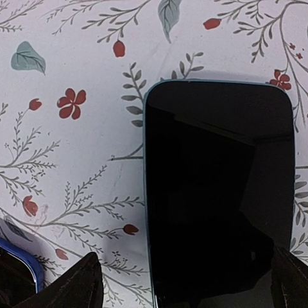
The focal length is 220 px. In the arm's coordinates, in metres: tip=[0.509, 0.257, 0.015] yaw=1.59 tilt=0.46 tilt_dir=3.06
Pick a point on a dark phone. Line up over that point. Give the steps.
Dark phone: pixel (221, 192)
Where the gripper would land: (186, 264)
Offset right in the picture ≈ 0.017 m
Offset up in the picture ≈ 0.034 m
Picture right, in the arm's axes = (cos(yaw), sin(yaw)) = (cos(1.59), sin(1.59)) = (-0.019, 1.000)
Picture up, in the arm's axes = (-sin(yaw), cos(yaw)) = (-1.000, -0.019)
Move = offset right × picture right + offset up × picture up = 0.017 × (-0.019, 1.000) + 0.034 × (-1.000, -0.019) = (-0.034, 0.016) m
Goal = tip + move = (0.509, 0.257) + (-0.034, 0.016) = (0.475, 0.273) m
Length of the move = √((-0.034)² + 0.016²) = 0.038 m
Lined up to begin with (within 0.02 m)? 0.038 ≥ 0.02, so no
